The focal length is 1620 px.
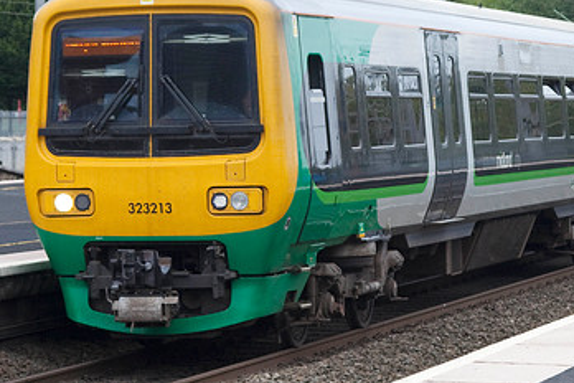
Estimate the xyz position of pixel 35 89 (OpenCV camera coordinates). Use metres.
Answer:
(-2.23, -0.90, 14.49)

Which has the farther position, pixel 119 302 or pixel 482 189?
pixel 482 189

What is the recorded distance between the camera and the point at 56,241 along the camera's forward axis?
14273mm

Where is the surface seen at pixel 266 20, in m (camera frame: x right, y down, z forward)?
(-0.17, -1.44, 13.70)

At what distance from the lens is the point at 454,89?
17961mm

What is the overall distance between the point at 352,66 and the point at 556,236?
28.3 ft

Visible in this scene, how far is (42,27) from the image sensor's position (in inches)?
574

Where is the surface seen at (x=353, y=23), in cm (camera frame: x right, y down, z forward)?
(63, -159, 1541)

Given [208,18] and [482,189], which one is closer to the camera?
[208,18]

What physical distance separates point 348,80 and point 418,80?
6.39 ft

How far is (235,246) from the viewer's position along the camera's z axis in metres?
13.7

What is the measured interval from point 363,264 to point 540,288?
5579 mm

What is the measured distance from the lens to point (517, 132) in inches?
786

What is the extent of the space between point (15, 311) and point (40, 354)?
59cm

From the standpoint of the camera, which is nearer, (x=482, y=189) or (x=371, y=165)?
(x=371, y=165)

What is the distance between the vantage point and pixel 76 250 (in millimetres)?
14219

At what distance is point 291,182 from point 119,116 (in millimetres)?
1630

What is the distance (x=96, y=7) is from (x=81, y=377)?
10.6 ft

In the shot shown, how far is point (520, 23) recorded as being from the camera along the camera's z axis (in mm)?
20901

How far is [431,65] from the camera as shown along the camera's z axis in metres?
17.3

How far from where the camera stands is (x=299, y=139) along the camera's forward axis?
13.9 metres
